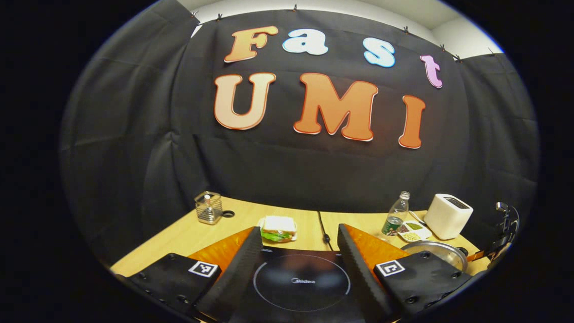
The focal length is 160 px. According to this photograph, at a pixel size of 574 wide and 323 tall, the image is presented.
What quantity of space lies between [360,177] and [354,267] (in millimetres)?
701

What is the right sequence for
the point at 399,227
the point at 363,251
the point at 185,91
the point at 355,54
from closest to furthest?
1. the point at 363,251
2. the point at 399,227
3. the point at 355,54
4. the point at 185,91

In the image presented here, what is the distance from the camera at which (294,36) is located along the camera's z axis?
599 millimetres

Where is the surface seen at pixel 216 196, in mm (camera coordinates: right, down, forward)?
(-341, 194, 712)

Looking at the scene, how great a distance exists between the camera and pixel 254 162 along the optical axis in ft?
2.466

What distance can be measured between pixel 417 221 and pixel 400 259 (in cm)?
76.5

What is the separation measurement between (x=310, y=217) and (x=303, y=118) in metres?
0.495

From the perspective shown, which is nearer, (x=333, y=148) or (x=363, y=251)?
(x=363, y=251)

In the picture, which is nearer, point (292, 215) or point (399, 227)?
point (399, 227)

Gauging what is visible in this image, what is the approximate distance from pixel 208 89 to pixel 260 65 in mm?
318

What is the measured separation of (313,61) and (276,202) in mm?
808

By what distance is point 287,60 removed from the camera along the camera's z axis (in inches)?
24.92

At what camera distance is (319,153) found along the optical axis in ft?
2.324

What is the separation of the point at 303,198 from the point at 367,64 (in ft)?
2.734

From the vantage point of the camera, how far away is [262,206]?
28.53 inches

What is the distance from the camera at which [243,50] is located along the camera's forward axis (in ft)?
2.153

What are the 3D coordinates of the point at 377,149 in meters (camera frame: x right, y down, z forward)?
(0.424, -0.060, 0.675)

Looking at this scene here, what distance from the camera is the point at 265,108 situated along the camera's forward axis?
27.33 inches

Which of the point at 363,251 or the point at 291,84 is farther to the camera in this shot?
the point at 291,84

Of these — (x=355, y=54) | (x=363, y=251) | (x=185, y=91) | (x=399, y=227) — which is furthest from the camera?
(x=185, y=91)

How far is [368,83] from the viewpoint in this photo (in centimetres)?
60.4

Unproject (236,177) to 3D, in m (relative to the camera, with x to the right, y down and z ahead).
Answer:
(-0.256, 0.092, 0.784)

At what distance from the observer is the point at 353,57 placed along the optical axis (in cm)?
58.5
